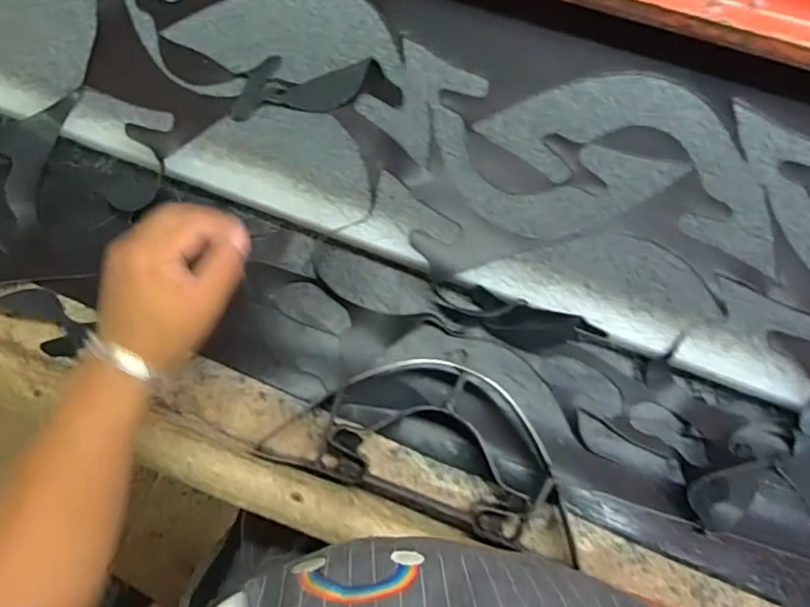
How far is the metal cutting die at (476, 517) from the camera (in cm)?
46.8
